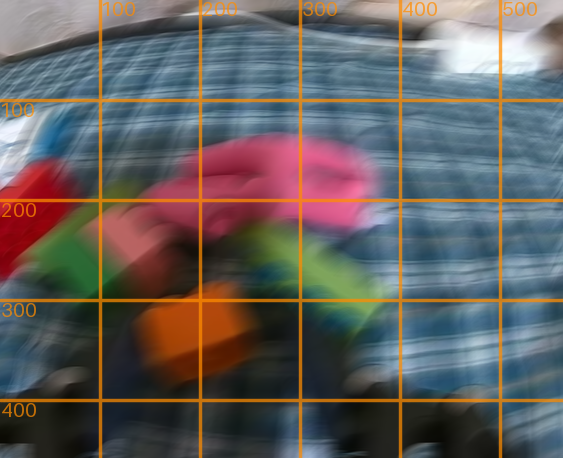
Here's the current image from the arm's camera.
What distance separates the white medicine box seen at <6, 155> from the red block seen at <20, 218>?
0.072 m
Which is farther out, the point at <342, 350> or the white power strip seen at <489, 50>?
the white power strip seen at <489, 50>
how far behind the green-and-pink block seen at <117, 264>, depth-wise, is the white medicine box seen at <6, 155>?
0.053 m
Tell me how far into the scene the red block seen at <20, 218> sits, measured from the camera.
0.140 m
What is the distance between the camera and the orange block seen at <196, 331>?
0.105 m
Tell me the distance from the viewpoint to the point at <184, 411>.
0.116 m
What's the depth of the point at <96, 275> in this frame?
0.115 m
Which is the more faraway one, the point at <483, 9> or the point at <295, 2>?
the point at <295, 2>
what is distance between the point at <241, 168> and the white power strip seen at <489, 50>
0.302 m
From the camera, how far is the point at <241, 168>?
0.141 m
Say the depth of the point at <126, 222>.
0.131 m
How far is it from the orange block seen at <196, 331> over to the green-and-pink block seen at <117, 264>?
0.042 m
